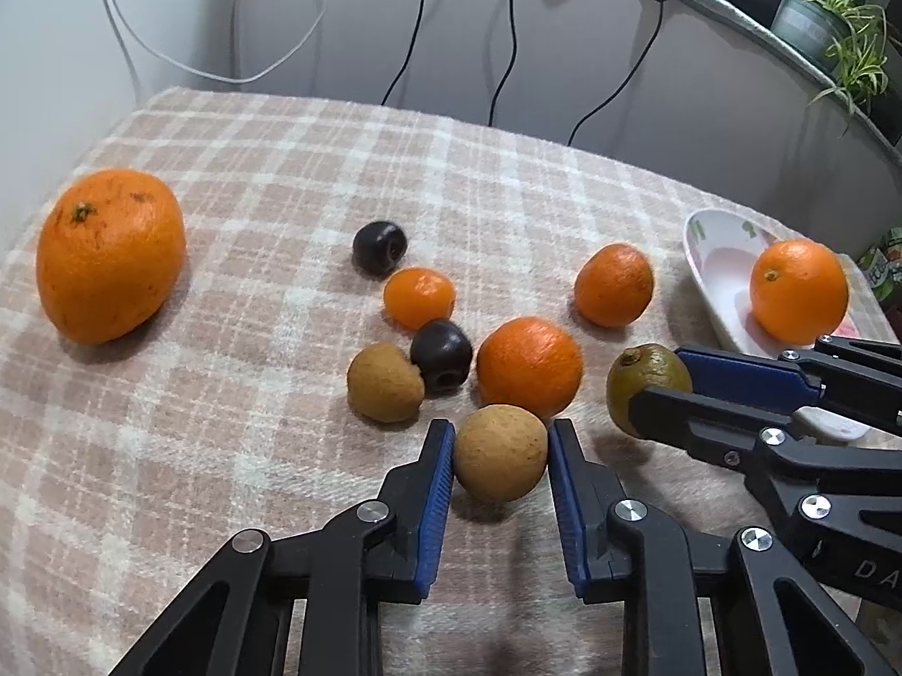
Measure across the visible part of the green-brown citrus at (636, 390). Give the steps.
Actual size ≈ 3.1 cm
Endpoints: (609, 416), (675, 355)
Apparent size = √((675 - 609)² + (416 - 355)²) = 90 px
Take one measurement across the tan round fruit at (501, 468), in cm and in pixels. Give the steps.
Actual size ≈ 2.9 cm
Endpoints: (501, 403), (501, 505)
Apparent size = 505 - 403 = 102 px
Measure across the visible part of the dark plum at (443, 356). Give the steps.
Actual size ≈ 2.6 cm
Endpoints: (428, 323), (458, 390)
Apparent size = √((458 - 428)² + (390 - 323)²) = 73 px
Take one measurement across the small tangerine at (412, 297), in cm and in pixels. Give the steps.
Actual size ≈ 2.9 cm
Endpoints: (383, 310), (452, 282)
Apparent size = √((452 - 383)² + (310 - 282)²) = 74 px
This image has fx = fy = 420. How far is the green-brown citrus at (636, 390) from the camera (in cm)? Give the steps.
Depth = focal length · actual size / apparent size = 420 · 3.1 / 90 = 14.5 cm
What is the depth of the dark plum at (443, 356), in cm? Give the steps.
Depth = focal length · actual size / apparent size = 420 · 2.6 / 73 = 15.0 cm
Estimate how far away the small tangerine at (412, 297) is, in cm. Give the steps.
Depth = focal length · actual size / apparent size = 420 · 2.9 / 74 = 16.5 cm
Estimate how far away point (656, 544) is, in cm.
6.7
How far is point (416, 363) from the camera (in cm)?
14.0
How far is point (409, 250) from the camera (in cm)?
19.2
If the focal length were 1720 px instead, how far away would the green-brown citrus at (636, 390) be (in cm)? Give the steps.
Depth = focal length · actual size / apparent size = 1720 · 3.1 / 90 = 59.2 cm
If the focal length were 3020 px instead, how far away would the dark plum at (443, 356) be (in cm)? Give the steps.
Depth = focal length · actual size / apparent size = 3020 · 2.6 / 73 = 107.6 cm
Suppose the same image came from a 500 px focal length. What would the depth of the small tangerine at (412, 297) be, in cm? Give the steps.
Depth = focal length · actual size / apparent size = 500 · 2.9 / 74 = 19.6 cm
